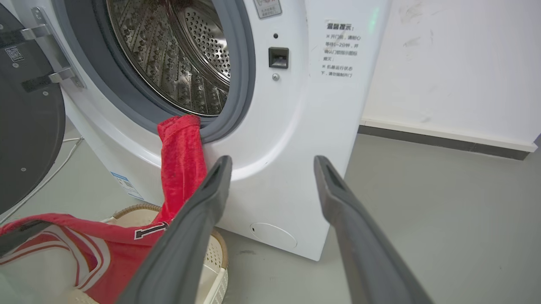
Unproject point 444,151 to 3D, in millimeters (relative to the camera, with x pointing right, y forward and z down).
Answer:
(677, 782, 11)

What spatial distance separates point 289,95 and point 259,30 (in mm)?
78

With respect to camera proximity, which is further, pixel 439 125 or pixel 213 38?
pixel 439 125

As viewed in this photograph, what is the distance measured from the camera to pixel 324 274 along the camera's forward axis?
497 millimetres

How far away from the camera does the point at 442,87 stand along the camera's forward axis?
68.1 cm

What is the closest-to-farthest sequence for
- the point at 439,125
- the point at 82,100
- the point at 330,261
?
the point at 82,100 → the point at 330,261 → the point at 439,125

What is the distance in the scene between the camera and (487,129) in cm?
70.1

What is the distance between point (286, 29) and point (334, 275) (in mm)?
532

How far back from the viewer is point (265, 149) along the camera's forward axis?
0.330 metres

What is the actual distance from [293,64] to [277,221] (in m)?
0.317

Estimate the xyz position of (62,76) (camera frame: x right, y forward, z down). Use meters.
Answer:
(-0.382, 0.369, -0.134)

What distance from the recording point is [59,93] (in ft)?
1.255

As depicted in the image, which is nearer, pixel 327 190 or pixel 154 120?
pixel 327 190

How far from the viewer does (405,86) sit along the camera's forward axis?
2.387ft

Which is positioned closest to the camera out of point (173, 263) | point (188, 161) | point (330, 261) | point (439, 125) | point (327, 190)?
point (173, 263)

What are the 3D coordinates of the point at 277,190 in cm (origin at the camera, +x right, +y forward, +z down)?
(1.4, 36.1, 7.3)

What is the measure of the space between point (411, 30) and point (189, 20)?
2.249 ft

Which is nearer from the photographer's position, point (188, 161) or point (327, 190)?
point (327, 190)

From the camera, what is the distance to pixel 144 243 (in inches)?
11.61

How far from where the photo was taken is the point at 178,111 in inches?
18.08

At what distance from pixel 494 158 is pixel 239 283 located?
988 mm

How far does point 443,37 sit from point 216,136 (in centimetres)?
73.2

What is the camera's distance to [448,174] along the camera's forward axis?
696 mm
